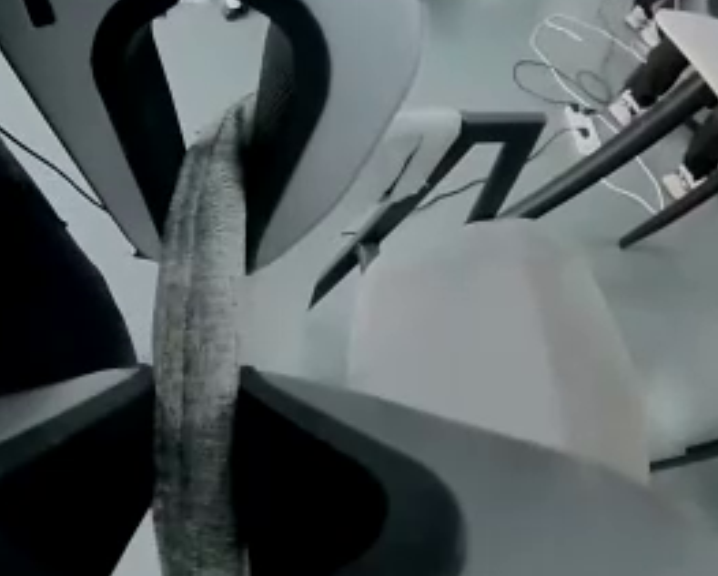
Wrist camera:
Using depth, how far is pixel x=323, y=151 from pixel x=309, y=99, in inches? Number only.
0.6
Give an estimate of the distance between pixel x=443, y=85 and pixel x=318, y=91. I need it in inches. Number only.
60.7
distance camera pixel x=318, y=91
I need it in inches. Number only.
4.2
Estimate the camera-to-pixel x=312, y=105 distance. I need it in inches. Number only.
4.3
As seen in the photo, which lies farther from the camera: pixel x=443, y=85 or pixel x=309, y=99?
pixel x=443, y=85
